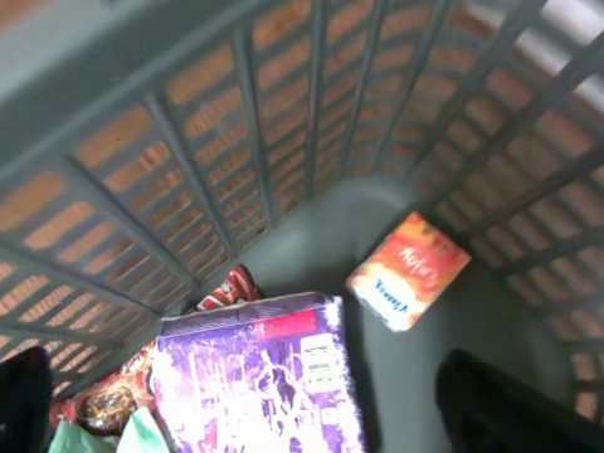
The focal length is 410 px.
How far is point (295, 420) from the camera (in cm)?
23.9
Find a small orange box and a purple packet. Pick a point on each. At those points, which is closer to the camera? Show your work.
Small orange box: at (409, 269), depth ≈ 30.0 cm
Purple packet: at (253, 365), depth ≈ 24.4 cm
Depths: 24.4 < 30.0
Closer to the camera: purple packet
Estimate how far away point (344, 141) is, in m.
0.28
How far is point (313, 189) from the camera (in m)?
0.31
